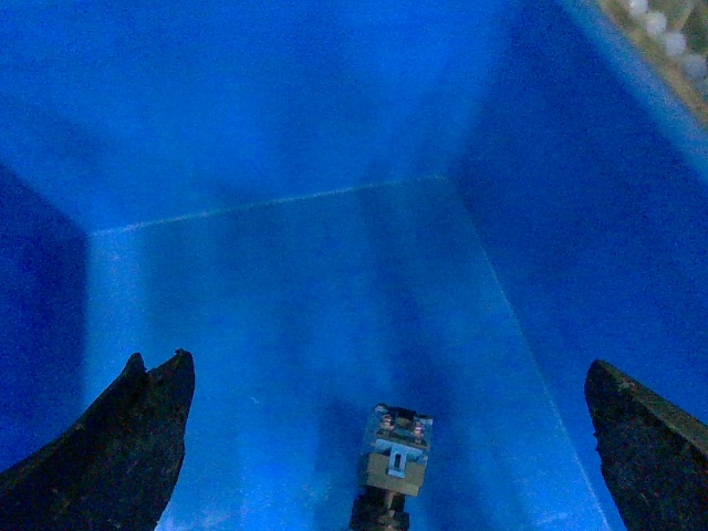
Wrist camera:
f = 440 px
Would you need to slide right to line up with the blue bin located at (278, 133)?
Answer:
No
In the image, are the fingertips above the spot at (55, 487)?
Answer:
Yes.
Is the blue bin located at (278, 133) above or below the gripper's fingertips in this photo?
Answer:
Above.
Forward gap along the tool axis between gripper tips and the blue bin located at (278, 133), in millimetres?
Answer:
Approximately 219 millimetres.
